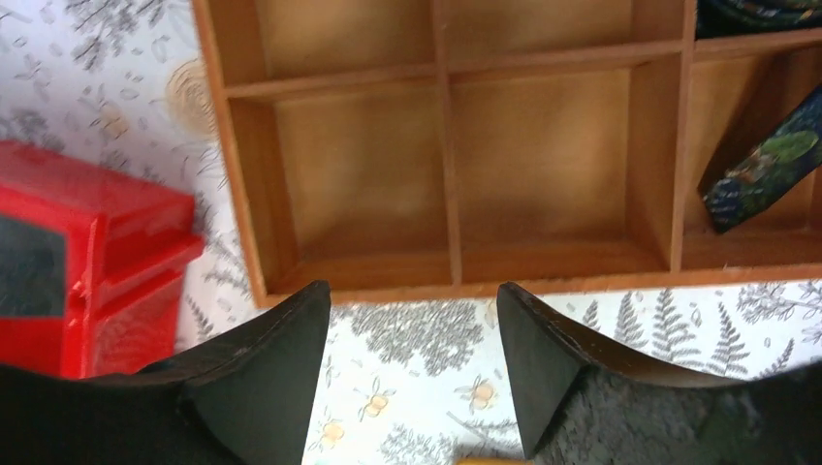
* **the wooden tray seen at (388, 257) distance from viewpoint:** 21 cm
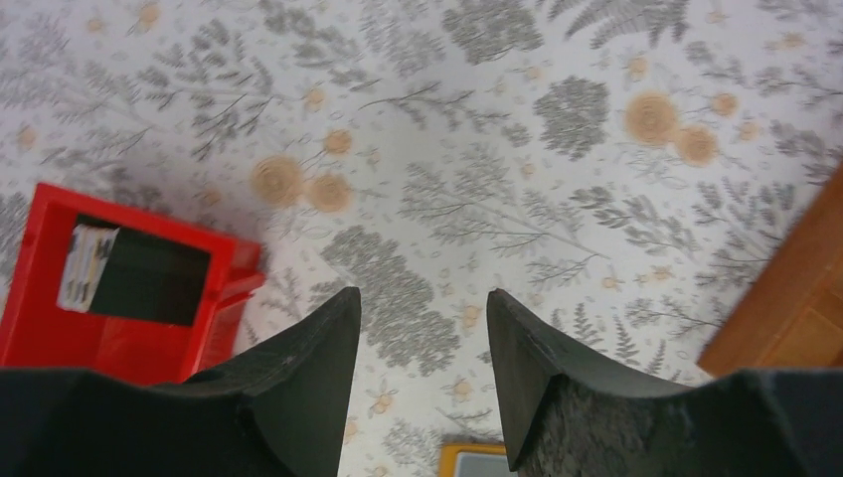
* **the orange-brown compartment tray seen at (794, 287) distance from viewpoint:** 30 cm
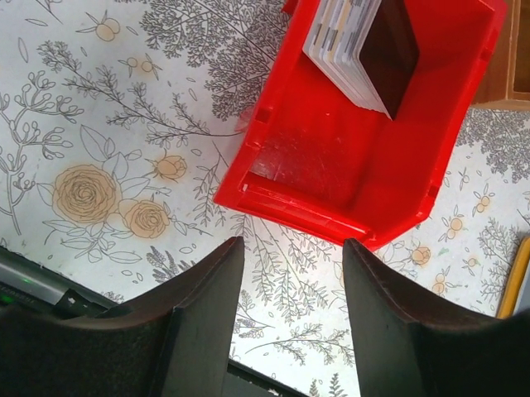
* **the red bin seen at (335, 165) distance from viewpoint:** 28 cm
